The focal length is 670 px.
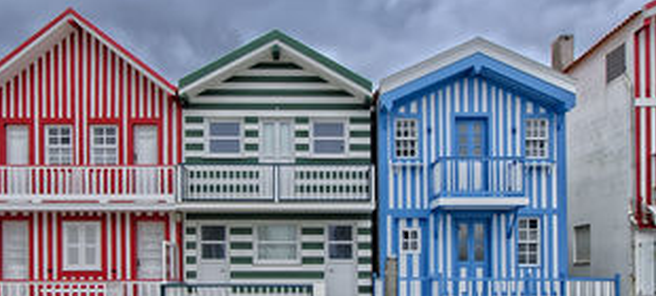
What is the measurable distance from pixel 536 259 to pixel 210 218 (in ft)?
27.7

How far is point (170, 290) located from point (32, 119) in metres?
5.91

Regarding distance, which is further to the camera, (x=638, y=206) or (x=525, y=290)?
(x=638, y=206)

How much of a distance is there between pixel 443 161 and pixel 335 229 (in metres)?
3.24

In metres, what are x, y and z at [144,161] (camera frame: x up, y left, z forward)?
(-0.37, 4.80, 17.23)

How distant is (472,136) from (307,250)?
207 inches

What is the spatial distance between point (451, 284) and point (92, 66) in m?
10.4

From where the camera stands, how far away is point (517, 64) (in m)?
17.7

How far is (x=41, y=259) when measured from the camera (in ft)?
54.8

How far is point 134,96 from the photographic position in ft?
55.9

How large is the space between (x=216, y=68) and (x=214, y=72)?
0.43ft

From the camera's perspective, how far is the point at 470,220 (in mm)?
18028

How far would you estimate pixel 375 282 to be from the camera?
17.5m

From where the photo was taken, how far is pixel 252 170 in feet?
54.5

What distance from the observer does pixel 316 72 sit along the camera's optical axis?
1749 centimetres

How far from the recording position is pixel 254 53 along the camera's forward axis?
55.7 ft

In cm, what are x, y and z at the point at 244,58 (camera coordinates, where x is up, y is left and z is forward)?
(229, 214, 1689)

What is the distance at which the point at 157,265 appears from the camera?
56.3 feet

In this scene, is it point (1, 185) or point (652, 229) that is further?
point (652, 229)

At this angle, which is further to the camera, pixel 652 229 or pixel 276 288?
pixel 652 229

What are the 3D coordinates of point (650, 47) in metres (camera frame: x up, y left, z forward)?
(2.78, -8.72, 19.53)
